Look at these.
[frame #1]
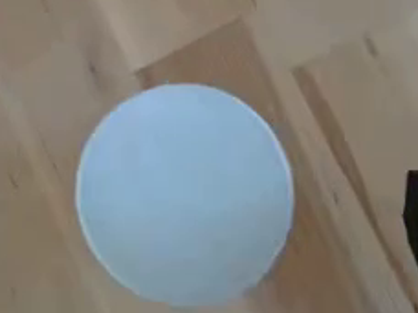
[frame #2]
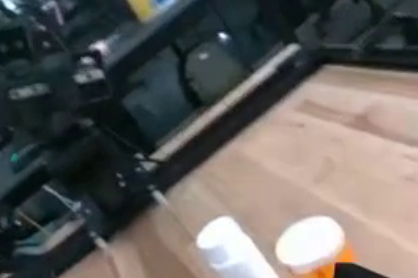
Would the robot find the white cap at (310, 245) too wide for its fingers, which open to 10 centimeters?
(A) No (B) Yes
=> (A) No
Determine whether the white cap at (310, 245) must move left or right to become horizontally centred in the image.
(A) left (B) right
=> (A) left
